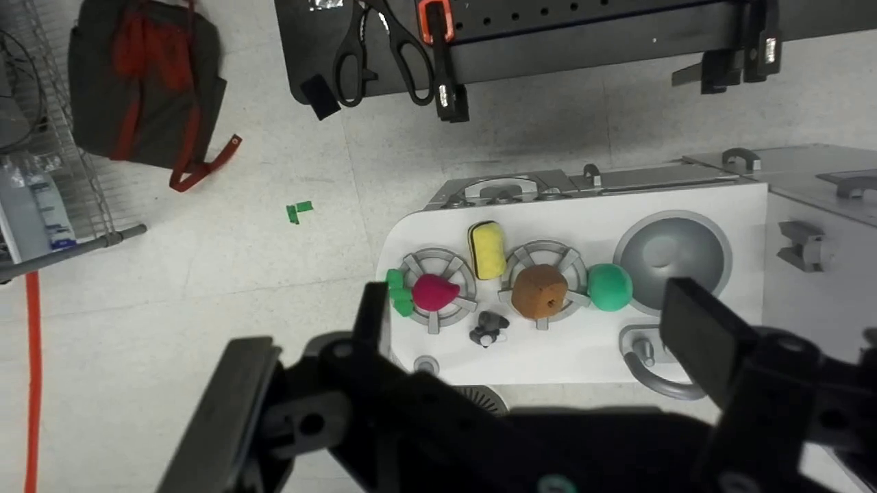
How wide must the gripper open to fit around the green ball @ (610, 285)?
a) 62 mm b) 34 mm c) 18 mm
a)
